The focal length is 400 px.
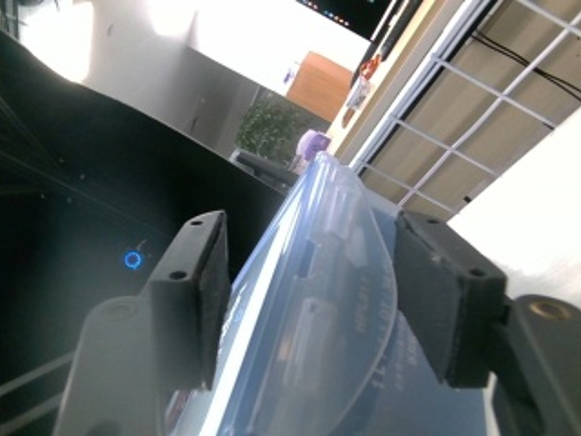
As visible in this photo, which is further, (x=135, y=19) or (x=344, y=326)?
(x=135, y=19)

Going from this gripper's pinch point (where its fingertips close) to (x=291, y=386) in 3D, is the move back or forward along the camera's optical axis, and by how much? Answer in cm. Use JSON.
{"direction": "back", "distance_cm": 2.6}

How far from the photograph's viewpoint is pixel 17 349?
3.699 feet

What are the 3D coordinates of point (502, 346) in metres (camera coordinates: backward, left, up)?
(-0.075, -0.039, -0.024)

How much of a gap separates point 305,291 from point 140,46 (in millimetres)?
3821

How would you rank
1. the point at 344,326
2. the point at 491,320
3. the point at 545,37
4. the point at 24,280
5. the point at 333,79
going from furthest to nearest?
the point at 333,79 → the point at 24,280 → the point at 545,37 → the point at 344,326 → the point at 491,320

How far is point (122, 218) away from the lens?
4.592ft

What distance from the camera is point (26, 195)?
1350mm

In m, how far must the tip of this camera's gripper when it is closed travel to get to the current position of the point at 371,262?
0.023

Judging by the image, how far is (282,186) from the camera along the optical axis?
196.8 cm

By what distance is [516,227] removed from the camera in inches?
5.61

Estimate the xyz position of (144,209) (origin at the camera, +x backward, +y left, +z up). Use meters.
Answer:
(-1.403, 0.526, 0.030)

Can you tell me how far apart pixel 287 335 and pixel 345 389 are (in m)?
0.018

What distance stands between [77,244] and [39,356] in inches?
15.31

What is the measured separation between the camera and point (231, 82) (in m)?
4.644

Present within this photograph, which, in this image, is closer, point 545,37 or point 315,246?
point 315,246

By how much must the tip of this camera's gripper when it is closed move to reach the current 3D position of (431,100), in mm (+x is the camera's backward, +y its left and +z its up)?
(-1152, -441, 379)

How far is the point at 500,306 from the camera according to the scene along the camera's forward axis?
3.04 inches

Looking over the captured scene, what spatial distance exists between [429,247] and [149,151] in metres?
1.322

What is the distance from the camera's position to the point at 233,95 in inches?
185.85

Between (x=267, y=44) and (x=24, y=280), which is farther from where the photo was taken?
(x=267, y=44)

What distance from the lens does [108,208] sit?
4.507 feet

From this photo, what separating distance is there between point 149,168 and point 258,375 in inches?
52.71

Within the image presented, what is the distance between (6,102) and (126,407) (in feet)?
4.983

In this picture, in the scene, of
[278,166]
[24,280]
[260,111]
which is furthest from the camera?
[260,111]

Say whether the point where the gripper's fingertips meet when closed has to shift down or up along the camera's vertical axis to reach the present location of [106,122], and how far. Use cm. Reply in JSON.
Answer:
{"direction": "up", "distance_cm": 32.1}

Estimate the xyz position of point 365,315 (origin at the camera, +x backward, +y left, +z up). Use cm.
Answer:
(-10.7, -2.0, -2.6)
